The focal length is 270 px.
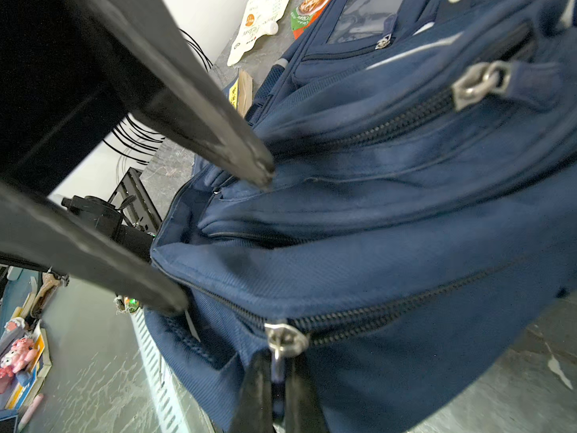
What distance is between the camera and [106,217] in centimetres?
37.6

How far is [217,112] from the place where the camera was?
0.068 meters

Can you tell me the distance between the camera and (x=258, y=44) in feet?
1.733

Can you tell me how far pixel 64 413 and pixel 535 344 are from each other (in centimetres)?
65.8

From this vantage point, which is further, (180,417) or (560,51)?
(180,417)

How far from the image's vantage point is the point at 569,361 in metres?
0.172

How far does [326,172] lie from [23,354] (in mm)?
776

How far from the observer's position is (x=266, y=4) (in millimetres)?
543

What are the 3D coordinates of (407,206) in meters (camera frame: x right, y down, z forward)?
(0.035, -0.003, 0.081)

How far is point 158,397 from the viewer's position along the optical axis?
34.2 cm

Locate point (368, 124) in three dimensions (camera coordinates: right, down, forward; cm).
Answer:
(2.6, -2.8, 8.8)

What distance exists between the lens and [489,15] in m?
0.080

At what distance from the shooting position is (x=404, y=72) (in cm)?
9.1

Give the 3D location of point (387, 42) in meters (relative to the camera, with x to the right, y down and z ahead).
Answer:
(0.099, -0.164, 0.268)

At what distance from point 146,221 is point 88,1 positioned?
1.666 feet

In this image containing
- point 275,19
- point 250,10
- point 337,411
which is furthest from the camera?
point 250,10

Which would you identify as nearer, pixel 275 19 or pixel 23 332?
pixel 275 19

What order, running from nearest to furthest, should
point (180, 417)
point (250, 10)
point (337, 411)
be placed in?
1. point (337, 411)
2. point (180, 417)
3. point (250, 10)

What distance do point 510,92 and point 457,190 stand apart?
0.093 ft

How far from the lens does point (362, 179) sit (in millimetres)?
94

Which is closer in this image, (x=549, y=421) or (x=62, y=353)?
(x=549, y=421)

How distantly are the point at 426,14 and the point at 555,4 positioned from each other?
21.7cm

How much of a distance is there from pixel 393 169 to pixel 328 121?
0.027 meters
